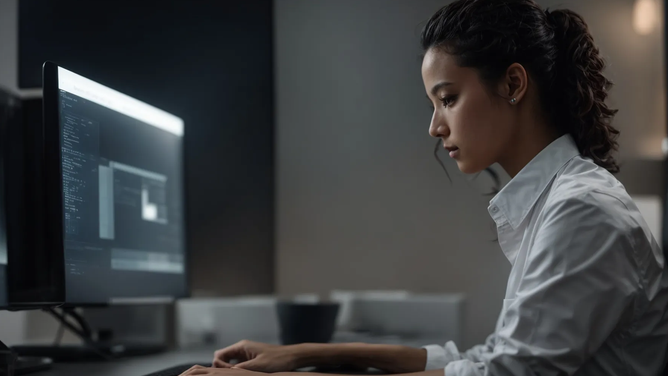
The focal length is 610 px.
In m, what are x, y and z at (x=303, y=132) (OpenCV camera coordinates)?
(-0.11, -0.20, 2.19)

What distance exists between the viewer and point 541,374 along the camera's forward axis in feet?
2.47

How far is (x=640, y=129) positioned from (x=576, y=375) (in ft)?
4.70

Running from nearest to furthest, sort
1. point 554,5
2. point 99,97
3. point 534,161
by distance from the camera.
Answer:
point 534,161 → point 99,97 → point 554,5

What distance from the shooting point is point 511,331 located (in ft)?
2.53

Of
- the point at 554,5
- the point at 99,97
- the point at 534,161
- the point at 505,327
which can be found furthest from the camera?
the point at 554,5

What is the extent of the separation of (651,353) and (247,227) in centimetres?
141

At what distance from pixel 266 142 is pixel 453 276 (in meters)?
0.78

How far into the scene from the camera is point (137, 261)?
132 cm

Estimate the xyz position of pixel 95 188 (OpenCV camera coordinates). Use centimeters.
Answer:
(-45, 0, 115)

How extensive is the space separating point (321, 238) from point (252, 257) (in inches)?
9.8

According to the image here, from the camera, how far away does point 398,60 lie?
214 cm

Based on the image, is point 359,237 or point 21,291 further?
point 359,237

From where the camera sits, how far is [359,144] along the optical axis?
7.07ft

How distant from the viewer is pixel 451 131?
3.36 feet

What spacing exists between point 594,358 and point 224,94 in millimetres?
1535

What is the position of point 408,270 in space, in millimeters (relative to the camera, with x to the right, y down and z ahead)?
(252, 279, 2071)

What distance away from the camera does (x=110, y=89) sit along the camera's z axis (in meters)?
1.23

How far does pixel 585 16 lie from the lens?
2.02 metres

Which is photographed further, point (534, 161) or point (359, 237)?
point (359, 237)

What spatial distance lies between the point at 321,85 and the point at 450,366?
153cm

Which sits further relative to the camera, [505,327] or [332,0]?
[332,0]

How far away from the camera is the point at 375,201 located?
2121mm
